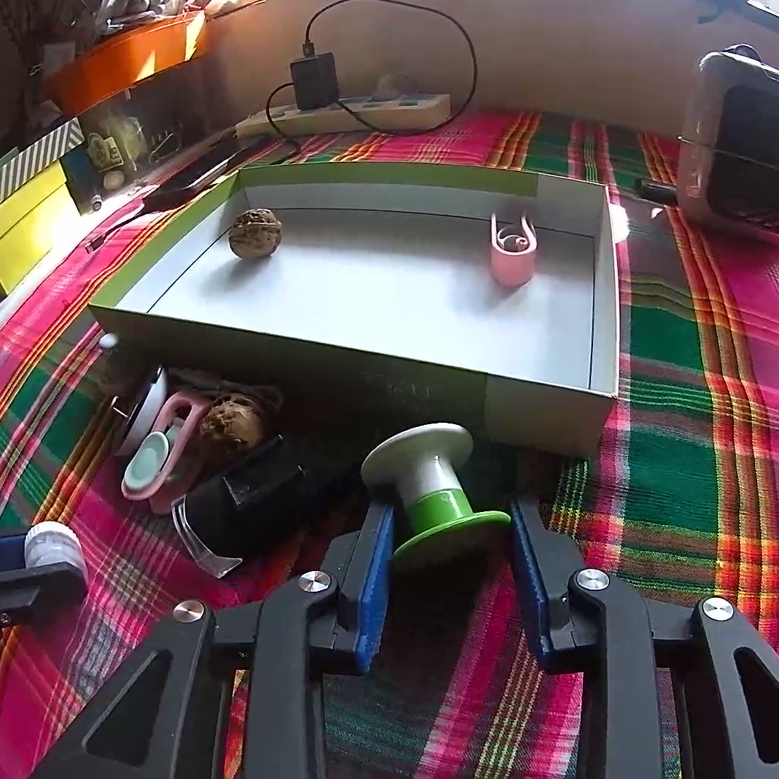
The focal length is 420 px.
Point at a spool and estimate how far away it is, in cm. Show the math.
Location: (417, 462)
Edges: (409, 429), (457, 555)
Size in the image = sqrt((457 - 409)^2 + (555 - 429)^2) = 135 px
True size ≈ 3.6 cm
Depth = focal length * true size / size in the image = 420 * 3.6 / 135 = 11.2 cm
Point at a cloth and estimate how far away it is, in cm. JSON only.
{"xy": [772, 465], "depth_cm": 13.1}
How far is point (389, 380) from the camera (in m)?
0.131
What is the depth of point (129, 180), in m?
0.396
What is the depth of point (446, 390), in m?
0.127
